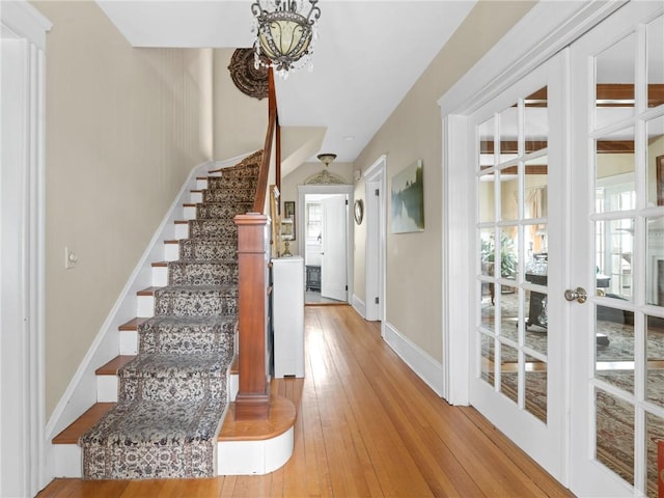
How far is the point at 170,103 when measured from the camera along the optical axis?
3.72 meters

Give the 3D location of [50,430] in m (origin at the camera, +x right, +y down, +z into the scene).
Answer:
(-1.34, 0.86, 1.87)

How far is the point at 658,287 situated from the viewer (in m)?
1.37

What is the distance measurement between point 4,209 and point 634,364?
8.58 ft

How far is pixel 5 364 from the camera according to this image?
5.47ft

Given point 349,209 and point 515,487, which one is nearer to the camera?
point 515,487

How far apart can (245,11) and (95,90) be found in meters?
1.00

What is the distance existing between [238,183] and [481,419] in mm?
3347

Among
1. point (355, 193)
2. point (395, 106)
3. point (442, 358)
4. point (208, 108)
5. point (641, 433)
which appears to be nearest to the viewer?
point (641, 433)

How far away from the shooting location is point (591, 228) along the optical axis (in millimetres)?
1658

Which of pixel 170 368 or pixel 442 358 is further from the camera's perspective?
pixel 442 358

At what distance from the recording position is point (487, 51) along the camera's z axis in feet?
7.29

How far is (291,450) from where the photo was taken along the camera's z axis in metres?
2.09

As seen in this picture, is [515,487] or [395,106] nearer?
[515,487]

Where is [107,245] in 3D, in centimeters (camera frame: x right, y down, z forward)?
(-144, -2, 251)

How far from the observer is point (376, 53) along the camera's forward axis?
9.46ft

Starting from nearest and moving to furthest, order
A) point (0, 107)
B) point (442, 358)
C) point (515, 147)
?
point (0, 107)
point (515, 147)
point (442, 358)

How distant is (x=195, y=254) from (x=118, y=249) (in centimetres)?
83

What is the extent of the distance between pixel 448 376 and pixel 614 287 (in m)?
1.44

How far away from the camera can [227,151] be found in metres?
5.50

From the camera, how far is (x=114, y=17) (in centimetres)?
243

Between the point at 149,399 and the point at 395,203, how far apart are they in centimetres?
296

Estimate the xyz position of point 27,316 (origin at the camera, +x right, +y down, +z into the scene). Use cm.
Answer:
(-133, 30, 172)
